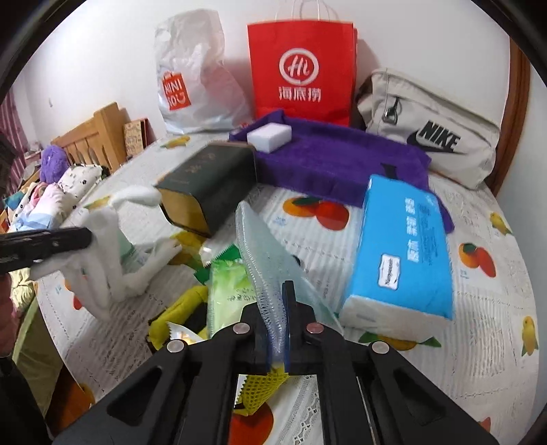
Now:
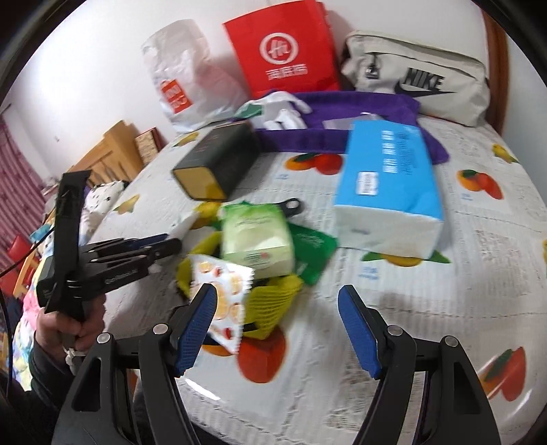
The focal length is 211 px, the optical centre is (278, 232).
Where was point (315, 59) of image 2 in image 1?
[333, 87]
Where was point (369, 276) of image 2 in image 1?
hidden
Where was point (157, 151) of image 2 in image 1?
[143, 145]
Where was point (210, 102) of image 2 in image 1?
[210, 108]
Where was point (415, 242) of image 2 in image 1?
[415, 329]
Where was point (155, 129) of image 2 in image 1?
[145, 121]
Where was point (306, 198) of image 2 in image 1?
[304, 255]
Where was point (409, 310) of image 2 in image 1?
hidden
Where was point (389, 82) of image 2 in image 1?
[405, 131]
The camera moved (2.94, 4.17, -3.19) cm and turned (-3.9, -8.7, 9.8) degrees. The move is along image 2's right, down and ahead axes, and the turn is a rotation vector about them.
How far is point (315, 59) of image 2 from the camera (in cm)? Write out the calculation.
Match in image 1: (333, 87)
Lens distortion: too large to triangulate
Depth ≈ 34.5 cm
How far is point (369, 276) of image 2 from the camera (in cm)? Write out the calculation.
Match in image 1: hidden, so can't triangulate
Depth ≈ 16.2 cm
